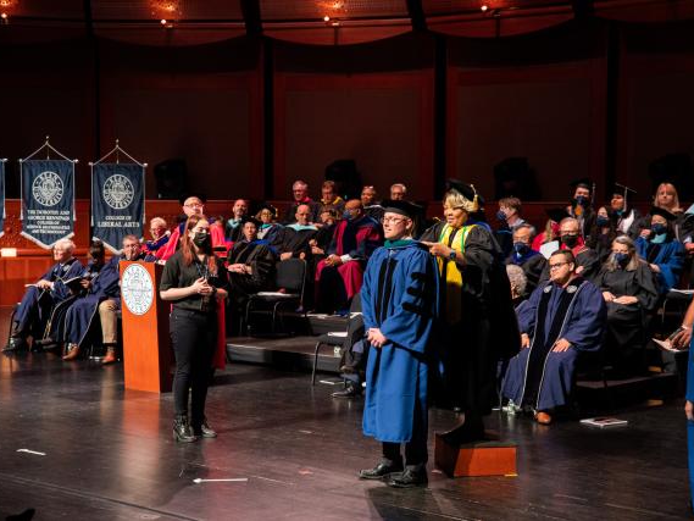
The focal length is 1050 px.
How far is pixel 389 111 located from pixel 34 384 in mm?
8102

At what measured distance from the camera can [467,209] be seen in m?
5.96

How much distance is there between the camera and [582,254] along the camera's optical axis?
31.3ft

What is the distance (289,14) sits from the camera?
50.2 feet

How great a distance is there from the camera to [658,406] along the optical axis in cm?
806

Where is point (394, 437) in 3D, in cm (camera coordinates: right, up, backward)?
(25, -92, -546)

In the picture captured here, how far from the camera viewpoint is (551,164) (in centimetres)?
1417

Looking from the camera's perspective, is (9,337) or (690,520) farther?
(9,337)

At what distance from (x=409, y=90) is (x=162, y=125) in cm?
382

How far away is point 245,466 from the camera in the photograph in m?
6.04

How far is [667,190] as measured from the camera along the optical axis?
405 inches

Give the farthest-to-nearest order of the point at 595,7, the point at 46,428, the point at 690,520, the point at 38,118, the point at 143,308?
the point at 38,118, the point at 595,7, the point at 143,308, the point at 46,428, the point at 690,520

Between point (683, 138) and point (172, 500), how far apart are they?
961cm

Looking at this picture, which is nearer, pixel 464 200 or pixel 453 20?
pixel 464 200

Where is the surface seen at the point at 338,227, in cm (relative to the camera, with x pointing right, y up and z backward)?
(-10, 37, -1181)

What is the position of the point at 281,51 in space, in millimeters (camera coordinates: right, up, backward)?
(-997, 3159, -15835)

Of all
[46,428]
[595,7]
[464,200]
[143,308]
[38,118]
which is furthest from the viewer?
[38,118]

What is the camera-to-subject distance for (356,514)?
200 inches

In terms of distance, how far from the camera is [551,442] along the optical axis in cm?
679

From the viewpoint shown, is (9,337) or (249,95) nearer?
(9,337)

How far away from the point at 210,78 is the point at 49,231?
4429 mm

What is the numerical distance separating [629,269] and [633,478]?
3.36 m

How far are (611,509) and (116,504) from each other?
2477 mm
